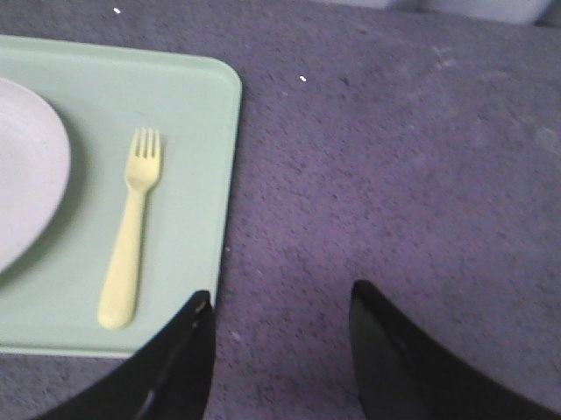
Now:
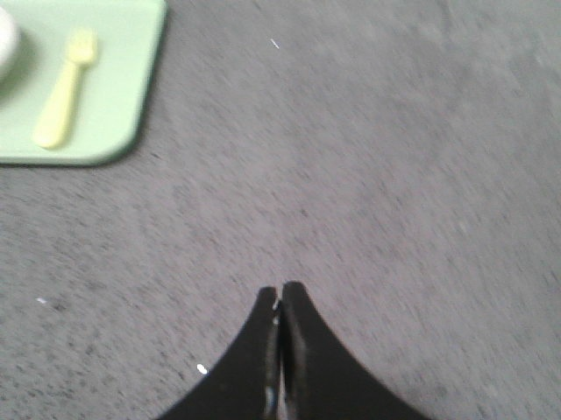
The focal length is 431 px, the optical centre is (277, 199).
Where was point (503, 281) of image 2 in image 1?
out of view
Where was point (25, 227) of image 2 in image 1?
out of view
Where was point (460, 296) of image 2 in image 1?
out of view
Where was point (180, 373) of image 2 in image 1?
out of view
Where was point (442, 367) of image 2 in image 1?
out of view
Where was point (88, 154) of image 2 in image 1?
hidden
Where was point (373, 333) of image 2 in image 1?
out of view
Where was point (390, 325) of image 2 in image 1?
out of view
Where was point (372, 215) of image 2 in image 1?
out of view
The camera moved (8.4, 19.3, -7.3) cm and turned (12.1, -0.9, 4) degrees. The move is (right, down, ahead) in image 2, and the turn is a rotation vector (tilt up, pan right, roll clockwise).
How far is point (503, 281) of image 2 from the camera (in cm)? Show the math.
In image 1: out of view, so can't triangulate
Depth ≈ 28.6 cm
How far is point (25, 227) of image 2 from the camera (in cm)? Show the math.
In image 1: out of view, so can't triangulate
Depth ≈ 29.2 cm
